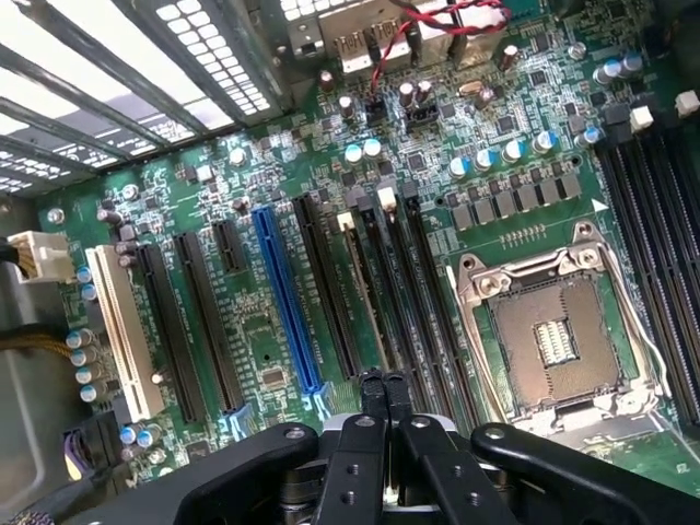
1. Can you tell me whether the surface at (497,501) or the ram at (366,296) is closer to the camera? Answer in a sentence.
That would be the surface at (497,501).
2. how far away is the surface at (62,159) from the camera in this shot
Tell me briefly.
About 19.2 centimetres.
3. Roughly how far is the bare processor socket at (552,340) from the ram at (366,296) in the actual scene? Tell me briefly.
Roughly 9.0 centimetres.
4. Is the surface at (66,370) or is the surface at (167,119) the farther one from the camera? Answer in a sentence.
The farther one is the surface at (66,370).
